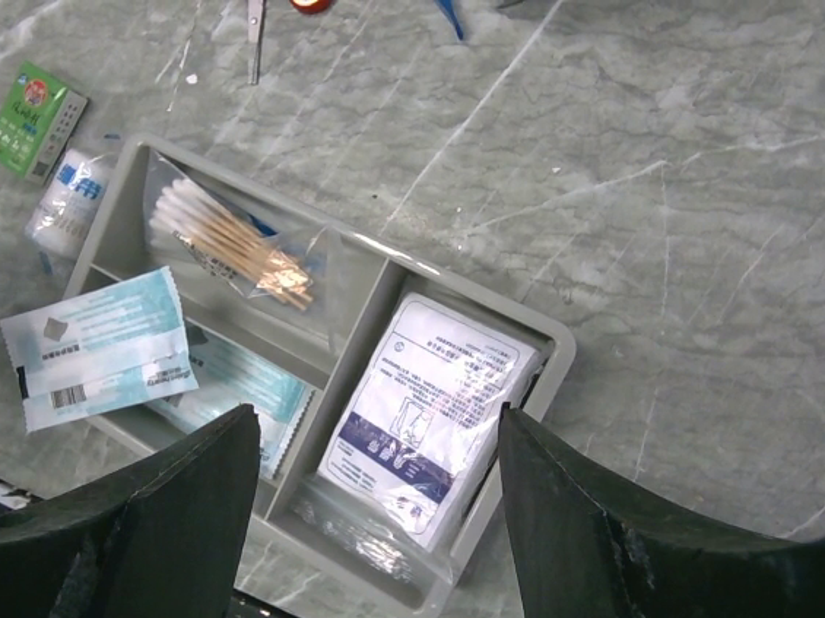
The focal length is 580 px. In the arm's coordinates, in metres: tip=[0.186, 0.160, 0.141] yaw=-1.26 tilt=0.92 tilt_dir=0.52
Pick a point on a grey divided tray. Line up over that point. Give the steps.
Grey divided tray: at (375, 273)
Going straight down, the gripper lands at: (449, 395)
Gap right in the picture ~ -0.034 m
Gap up in the picture ~ 0.054 m
Picture right, in the arm's axes = (cos(yaw), sin(yaw)) = (cos(-1.26), sin(-1.26)) = (0.306, -0.952)
Picture up, in the arm's axes = (-sin(yaw), cos(yaw)) = (0.952, 0.306)
Move = gap right * picture right + gap up * picture up = -0.034 * (0.306, -0.952) + 0.054 * (0.952, 0.306) = (0.041, 0.049) m
Target = tip + move = (0.186, 0.160) + (0.041, 0.049) = (0.227, 0.209) m
Length of the move = sqrt(0.041**2 + 0.049**2) = 0.064 m
Lined up before the move (within 0.02 m)? 0.064 >= 0.02, so no
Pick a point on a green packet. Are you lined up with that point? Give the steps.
Green packet: at (41, 110)
Going straight down, the gripper lands at: (449, 395)
Gap right in the picture ~ -0.230 m
Gap up in the picture ~ 0.154 m
Picture right, in the arm's axes = (cos(yaw), sin(yaw)) = (cos(-1.26), sin(-1.26)) = (0.306, -0.952)
Picture up, in the arm's axes = (-sin(yaw), cos(yaw)) = (0.952, 0.306)
Move = gap right * picture right + gap up * picture up = -0.230 * (0.306, -0.952) + 0.154 * (0.952, 0.306) = (0.076, 0.266) m
Target = tip + move = (0.186, 0.160) + (0.076, 0.266) = (0.262, 0.426) m
Length of the move = sqrt(0.076**2 + 0.266**2) = 0.277 m
Lined up (within 0.02 m)? 0.277 >= 0.02, so no
